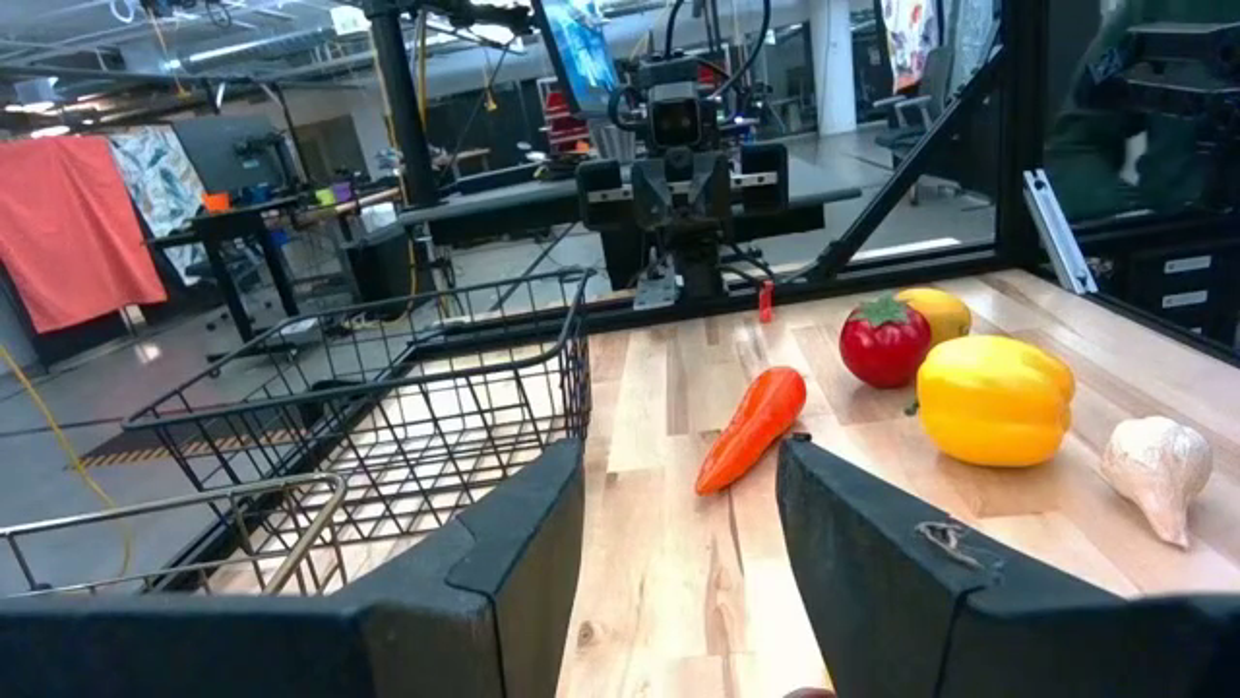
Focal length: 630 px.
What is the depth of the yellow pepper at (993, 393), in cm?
37.5
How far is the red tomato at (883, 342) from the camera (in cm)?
49.2
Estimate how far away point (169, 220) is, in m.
4.475
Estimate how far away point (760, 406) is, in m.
0.455
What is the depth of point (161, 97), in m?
4.617
